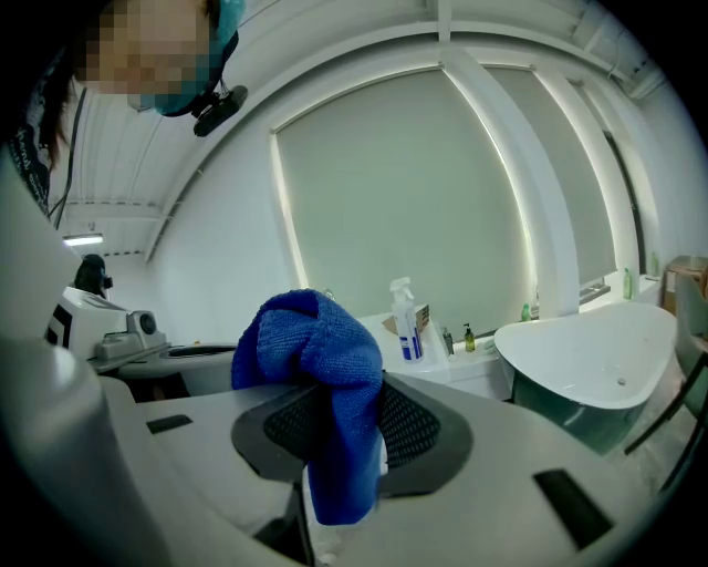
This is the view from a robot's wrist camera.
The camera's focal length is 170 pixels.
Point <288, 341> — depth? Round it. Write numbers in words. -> seven centimetres
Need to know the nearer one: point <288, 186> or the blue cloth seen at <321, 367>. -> the blue cloth seen at <321, 367>
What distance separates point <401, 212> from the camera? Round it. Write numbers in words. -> one hundred centimetres
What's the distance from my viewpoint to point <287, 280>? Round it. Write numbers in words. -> one hundred eleven centimetres
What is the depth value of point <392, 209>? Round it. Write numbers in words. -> one hundred one centimetres
